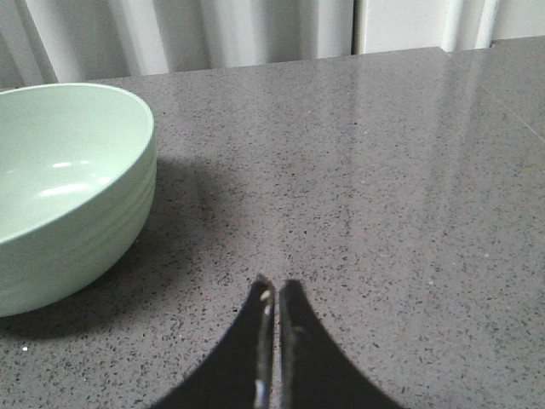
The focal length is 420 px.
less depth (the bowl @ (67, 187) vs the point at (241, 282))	The point at (241, 282)
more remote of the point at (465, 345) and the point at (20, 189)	The point at (20, 189)
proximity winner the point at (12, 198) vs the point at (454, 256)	The point at (454, 256)
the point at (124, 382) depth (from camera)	23.3 cm
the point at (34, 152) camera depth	34.9 cm
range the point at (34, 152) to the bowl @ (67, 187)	3.9 cm
